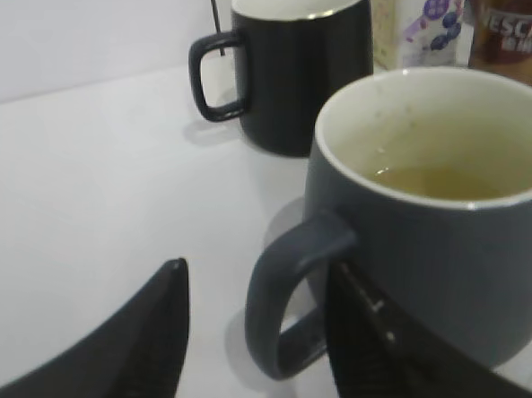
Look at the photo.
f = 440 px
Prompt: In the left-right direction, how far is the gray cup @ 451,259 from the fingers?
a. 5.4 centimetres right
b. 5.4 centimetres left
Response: a

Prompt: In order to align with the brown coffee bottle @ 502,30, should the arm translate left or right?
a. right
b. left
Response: a

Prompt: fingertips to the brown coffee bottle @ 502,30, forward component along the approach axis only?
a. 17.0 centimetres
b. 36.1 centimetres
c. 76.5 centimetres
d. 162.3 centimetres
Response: a

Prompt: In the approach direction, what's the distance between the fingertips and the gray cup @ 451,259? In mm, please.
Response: 6 millimetres

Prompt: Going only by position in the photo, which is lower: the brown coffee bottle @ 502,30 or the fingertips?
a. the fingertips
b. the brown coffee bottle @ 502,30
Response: a

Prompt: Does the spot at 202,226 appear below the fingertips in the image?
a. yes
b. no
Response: b

